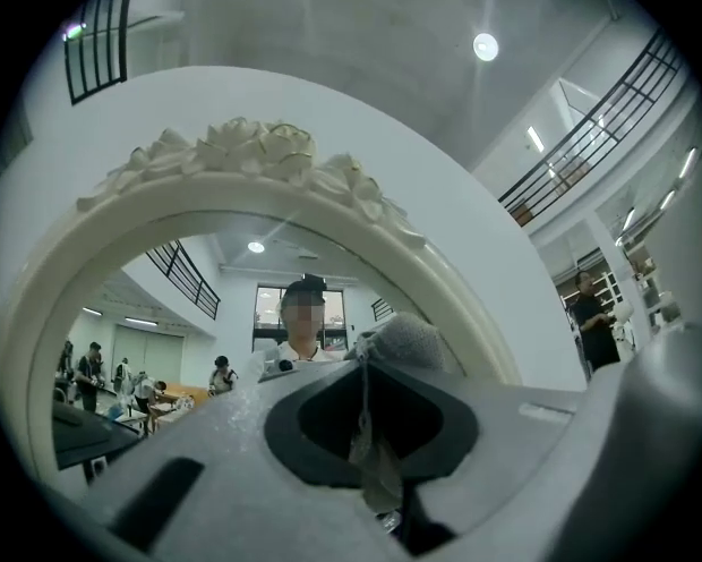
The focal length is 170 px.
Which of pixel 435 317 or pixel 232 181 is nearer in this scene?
pixel 232 181

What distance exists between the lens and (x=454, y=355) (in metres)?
0.135

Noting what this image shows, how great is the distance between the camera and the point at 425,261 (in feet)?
0.430

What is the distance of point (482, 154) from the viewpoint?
8.748 ft

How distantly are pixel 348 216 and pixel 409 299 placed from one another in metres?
0.089

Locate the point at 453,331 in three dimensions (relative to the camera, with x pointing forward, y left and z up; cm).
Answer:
(13.0, -8.8, -4.4)

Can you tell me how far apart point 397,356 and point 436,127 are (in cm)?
431.4

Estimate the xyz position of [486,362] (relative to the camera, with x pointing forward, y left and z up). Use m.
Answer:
(0.114, -0.115, -0.070)

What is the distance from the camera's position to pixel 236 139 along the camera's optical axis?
0.315ft

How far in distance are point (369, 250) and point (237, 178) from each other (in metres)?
0.119

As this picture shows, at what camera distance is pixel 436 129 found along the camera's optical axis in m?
2.547

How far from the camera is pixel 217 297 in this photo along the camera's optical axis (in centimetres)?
477.1

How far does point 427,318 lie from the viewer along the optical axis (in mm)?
147

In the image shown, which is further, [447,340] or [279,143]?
[447,340]

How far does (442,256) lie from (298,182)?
13.5 cm

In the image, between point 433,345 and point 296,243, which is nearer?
point 433,345

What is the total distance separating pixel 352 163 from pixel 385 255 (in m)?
0.081

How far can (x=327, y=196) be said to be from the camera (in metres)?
0.123

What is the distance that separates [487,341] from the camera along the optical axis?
117 millimetres

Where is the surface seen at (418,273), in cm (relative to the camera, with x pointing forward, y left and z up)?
(13.0, -5.4, 0.6)

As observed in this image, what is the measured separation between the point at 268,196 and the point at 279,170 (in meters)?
0.021
